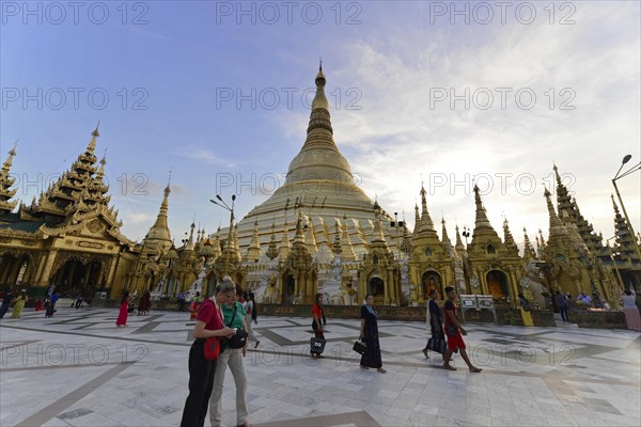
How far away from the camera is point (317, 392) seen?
4.36m

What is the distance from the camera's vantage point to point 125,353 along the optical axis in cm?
684

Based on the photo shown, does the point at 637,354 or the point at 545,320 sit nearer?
the point at 637,354

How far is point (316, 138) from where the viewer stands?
50.6 m

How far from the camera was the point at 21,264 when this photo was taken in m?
27.1

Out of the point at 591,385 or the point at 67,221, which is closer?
the point at 591,385

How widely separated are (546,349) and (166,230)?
43980 millimetres

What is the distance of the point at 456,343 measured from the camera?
18.6 feet

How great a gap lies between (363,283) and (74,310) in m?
21.3

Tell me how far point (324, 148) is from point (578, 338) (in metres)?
42.7

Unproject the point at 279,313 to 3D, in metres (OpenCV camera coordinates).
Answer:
(-2.57, 6.25, 17.59)

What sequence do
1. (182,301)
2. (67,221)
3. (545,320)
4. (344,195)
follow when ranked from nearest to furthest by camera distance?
(545,320)
(182,301)
(67,221)
(344,195)

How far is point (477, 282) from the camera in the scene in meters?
20.0

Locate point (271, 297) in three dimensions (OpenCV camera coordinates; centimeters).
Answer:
(-387, 668, 2239)

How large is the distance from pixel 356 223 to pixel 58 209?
1288 inches

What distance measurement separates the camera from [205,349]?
9.37ft

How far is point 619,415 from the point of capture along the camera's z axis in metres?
3.64

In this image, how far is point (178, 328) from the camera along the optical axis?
1167 centimetres

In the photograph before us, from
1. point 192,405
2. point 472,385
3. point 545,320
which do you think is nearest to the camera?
point 192,405

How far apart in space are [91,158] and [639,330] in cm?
4849

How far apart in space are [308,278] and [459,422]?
18.9 m

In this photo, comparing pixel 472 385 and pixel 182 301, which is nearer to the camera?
pixel 472 385

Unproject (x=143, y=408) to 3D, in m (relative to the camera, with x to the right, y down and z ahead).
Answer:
(-2.38, 2.62, 3.78)
